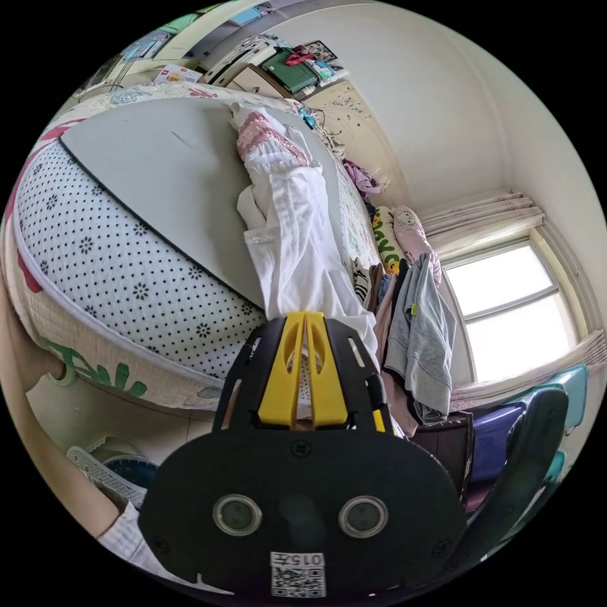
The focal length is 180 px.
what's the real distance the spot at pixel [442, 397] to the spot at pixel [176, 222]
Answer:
1.8 feet.
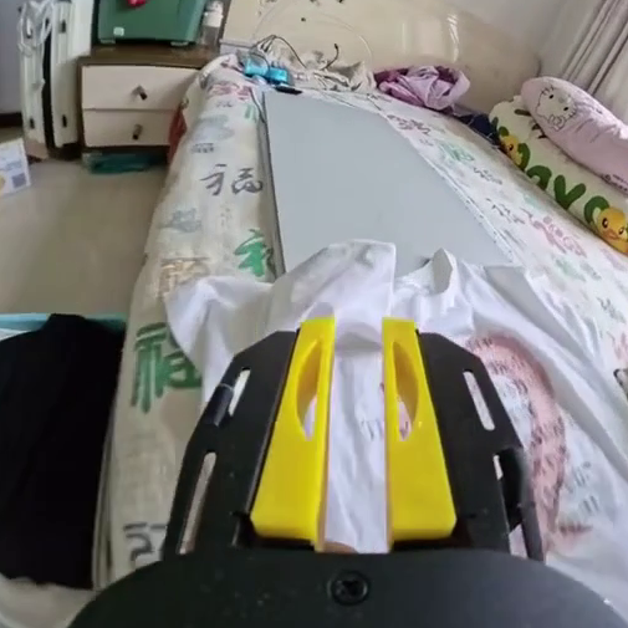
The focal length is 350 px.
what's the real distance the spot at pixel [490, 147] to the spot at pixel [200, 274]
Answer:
5.0 feet.
